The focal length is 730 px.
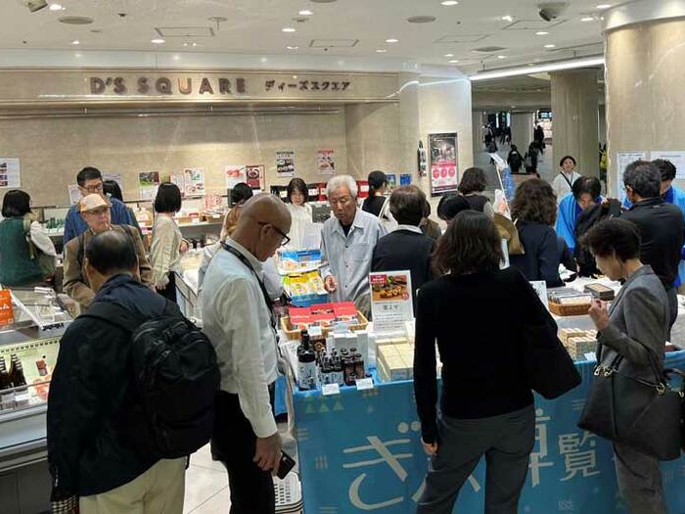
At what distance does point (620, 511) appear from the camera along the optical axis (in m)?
3.41

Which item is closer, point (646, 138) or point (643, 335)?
point (643, 335)

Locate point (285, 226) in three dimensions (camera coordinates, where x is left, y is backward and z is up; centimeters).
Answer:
(22, -283, 12)

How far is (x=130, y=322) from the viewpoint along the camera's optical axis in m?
2.39

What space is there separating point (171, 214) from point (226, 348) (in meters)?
3.96

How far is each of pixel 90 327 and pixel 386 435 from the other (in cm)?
146

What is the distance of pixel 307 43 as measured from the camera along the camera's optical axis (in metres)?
9.54

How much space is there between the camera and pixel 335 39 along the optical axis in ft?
30.6

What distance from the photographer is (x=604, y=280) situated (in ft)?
17.2

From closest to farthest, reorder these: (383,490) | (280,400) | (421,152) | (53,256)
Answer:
1. (383,490)
2. (280,400)
3. (53,256)
4. (421,152)

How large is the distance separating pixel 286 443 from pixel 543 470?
176 cm

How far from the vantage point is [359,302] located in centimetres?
487

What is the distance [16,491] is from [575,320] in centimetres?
279

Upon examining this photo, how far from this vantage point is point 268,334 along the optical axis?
290 cm

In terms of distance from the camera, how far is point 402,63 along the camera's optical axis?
462 inches

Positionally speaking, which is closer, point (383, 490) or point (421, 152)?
point (383, 490)

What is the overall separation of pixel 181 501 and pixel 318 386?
81 cm

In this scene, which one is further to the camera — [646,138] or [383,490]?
[646,138]

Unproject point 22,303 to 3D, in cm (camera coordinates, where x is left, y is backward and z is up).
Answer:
(182, -430, -26)

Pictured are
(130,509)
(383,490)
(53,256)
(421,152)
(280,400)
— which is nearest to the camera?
(130,509)

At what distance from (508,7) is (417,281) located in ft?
14.9

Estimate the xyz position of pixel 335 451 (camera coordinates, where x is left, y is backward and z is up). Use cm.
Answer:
(3, -324, -86)

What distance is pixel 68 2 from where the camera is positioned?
6410mm
